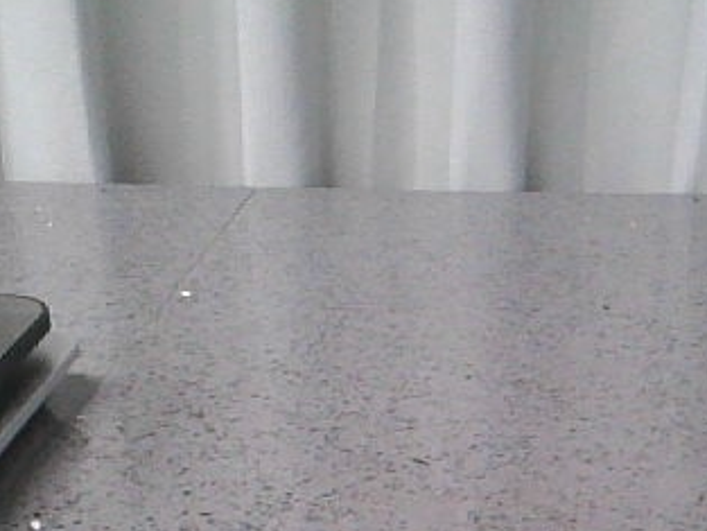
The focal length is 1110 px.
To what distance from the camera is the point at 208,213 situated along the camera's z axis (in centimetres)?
64.8

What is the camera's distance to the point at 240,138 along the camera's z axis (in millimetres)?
734

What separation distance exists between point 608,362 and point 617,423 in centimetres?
5.5

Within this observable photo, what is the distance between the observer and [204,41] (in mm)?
728

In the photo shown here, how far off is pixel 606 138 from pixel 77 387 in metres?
0.416

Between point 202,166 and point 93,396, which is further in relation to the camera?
point 202,166

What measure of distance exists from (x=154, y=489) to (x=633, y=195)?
1.399 ft

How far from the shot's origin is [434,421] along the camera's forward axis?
386 mm

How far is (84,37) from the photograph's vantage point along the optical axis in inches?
27.97

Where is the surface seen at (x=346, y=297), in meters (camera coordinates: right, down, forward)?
(-0.003, 0.015, 0.508)

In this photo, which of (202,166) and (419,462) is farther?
(202,166)

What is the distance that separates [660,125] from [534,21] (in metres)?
0.102

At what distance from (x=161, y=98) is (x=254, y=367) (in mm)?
359

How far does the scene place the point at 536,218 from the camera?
24.91 inches

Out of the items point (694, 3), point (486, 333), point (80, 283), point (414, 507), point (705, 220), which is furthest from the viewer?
point (694, 3)

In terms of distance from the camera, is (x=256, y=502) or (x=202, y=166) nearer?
(x=256, y=502)

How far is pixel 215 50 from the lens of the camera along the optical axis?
0.726 metres

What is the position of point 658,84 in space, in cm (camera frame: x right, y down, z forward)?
(18.9, -11.2, 68.9)

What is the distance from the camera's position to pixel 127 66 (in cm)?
73.5

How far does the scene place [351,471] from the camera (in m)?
0.354

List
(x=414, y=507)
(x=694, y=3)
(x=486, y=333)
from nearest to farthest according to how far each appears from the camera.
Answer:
1. (x=414, y=507)
2. (x=486, y=333)
3. (x=694, y=3)

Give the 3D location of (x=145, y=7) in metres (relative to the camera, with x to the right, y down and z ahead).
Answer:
(-0.131, -0.162, 0.729)

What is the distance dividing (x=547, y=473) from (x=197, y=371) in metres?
0.149
